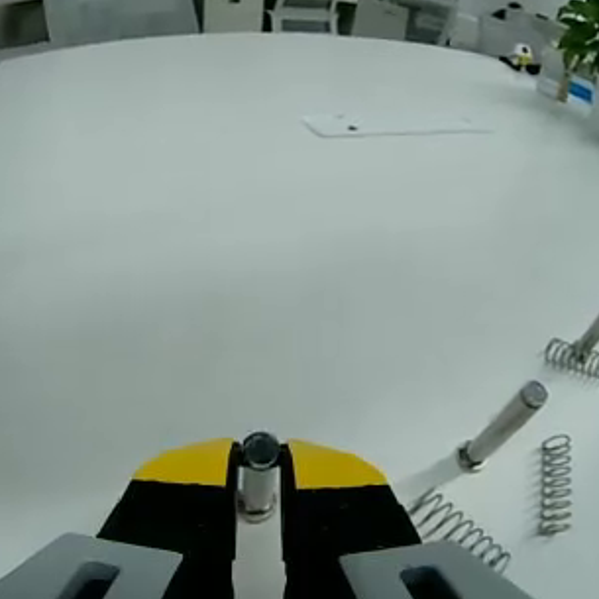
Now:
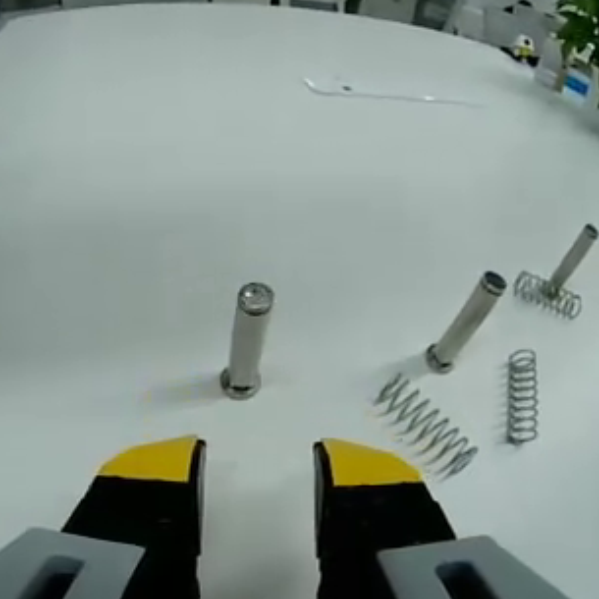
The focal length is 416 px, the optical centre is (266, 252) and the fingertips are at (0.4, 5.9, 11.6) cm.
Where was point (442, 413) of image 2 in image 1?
[474, 522]
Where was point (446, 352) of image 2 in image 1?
[479, 452]
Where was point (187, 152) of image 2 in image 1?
[184, 223]
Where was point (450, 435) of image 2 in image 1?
[481, 543]
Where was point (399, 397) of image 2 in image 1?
[429, 511]
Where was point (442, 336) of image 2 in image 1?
[475, 440]
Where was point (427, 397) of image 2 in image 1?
[458, 508]
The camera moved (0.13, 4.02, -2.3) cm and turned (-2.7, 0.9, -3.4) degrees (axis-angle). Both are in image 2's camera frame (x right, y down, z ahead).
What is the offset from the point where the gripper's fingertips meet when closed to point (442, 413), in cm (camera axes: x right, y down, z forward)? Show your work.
Match in image 1: (474, 522)
Lens distortion: too large to triangulate
Depth ≈ 16.9 cm
Right of the camera ≈ 8.1 cm
Down from the camera ≈ 7.4 cm
Offset = (right, down, depth) − fingertips = (8.1, 7.4, 16.9) − (0.4, 5.9, 11.6) = (7.7, 1.5, 5.3) cm
If I closed now, would that point be between the fingertips? no
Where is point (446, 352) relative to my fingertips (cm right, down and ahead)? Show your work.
Match in image 1: (479, 452)
Lens distortion: too large to triangulate
Depth ≈ 18.0 cm
Right of the camera ≈ 8.5 cm
Down from the camera ≈ 4.7 cm
Offset = (right, down, depth) − fingertips = (8.5, 4.7, 18.0) − (0.4, 5.9, 11.6) = (8.1, -1.2, 6.4) cm
If I closed now, would that point be between the fingertips? no
